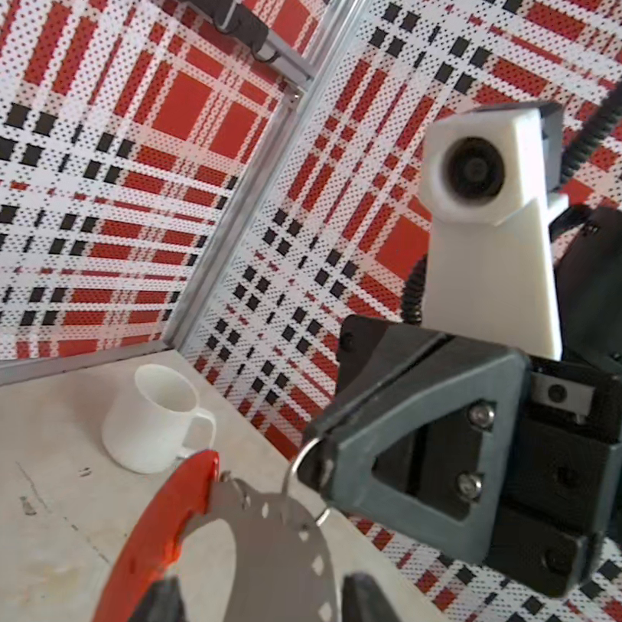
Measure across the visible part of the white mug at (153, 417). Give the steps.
Real size ≈ 11.5 cm
Opposite edges: (103, 443), (197, 395)
Size in the image = √((197 − 103)² + (443 − 395)²) = 106 px
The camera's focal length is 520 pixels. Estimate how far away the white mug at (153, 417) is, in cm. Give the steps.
Depth = focal length × real size ÷ size in the image = 520 × 11.5 ÷ 106 = 56.4 cm
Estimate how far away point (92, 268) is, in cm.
69.3
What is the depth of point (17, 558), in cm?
43.2
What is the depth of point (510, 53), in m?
0.654
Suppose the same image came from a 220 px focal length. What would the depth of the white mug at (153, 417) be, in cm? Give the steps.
Depth = focal length × real size ÷ size in the image = 220 × 11.5 ÷ 106 = 23.9 cm
